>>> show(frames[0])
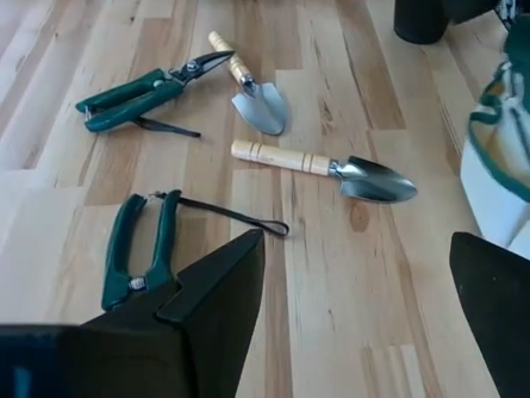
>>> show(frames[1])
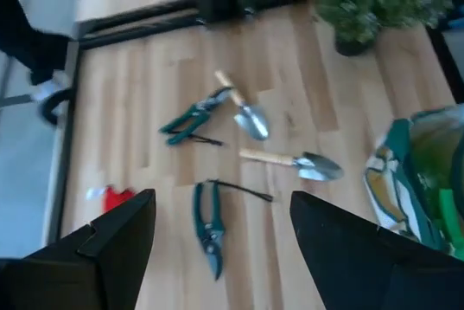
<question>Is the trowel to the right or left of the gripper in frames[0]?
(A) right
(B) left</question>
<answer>A</answer>
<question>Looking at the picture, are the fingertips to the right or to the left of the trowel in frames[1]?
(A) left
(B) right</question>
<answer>A</answer>
